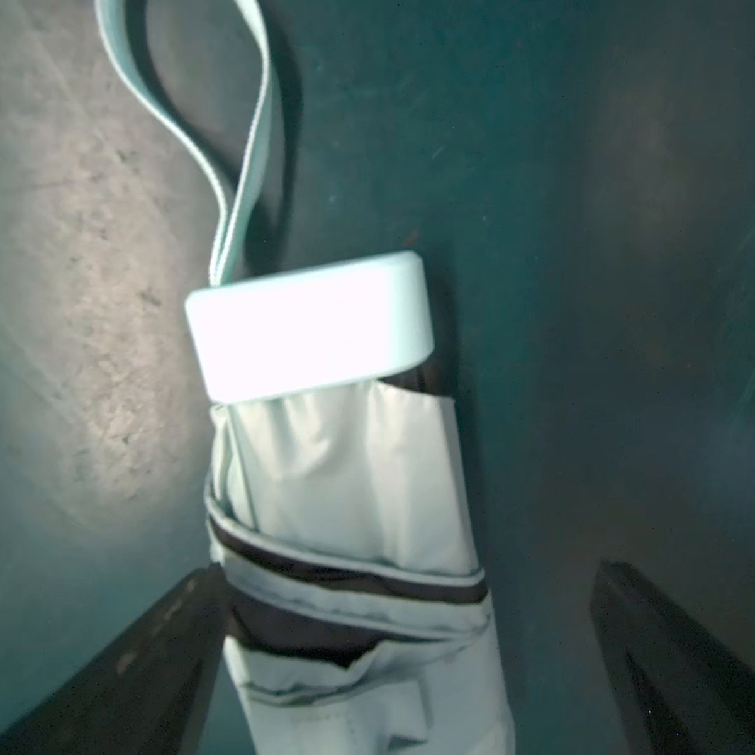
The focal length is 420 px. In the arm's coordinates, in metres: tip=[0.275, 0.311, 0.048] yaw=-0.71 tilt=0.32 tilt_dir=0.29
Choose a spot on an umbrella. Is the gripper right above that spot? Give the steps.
Umbrella: pixel (360, 646)
Going straight down, the gripper lands at: (401, 581)
Gap right in the image ≈ -0.010 m
Gap up in the image ≈ -0.015 m
Image right, in the arm's axes = (cos(yaw), sin(yaw)) = (cos(-0.71), sin(-0.71)) = (0.758, -0.652)
Image up, in the arm's axes = (-sin(yaw), cos(yaw)) = (0.652, 0.758)
Move = gap right × image right + gap up × image up = -0.010 × (0.758, -0.652) + (-0.015) × (0.652, 0.758) = (-0.017, -0.005) m
New position = tip + move = (0.275, 0.311) + (-0.017, -0.005) = (0.258, 0.306) m
Length of the move = √((-0.017)² + (-0.005)²) = 0.018 m
Lined up (within 0.02 m)? 0.018 < 0.02, so yes
